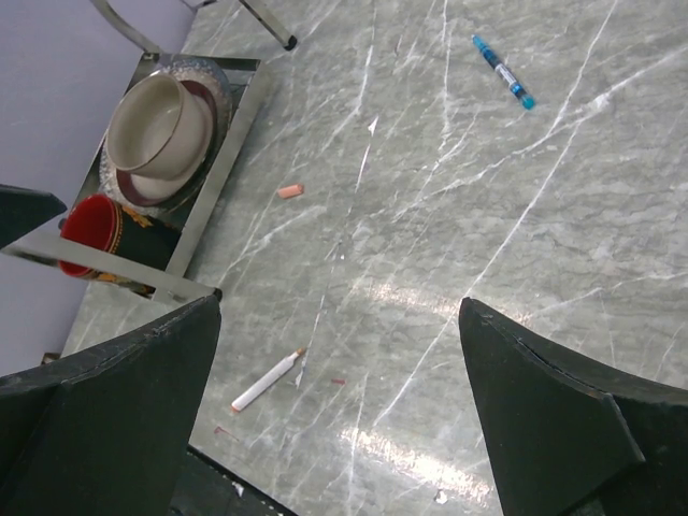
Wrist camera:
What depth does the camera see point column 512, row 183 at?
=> ~38.8 centimetres
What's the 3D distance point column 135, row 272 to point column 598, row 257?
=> ~44.9 centimetres
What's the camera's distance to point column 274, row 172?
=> ~56.3 centimetres
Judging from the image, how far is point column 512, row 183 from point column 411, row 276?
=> ~12.8 centimetres
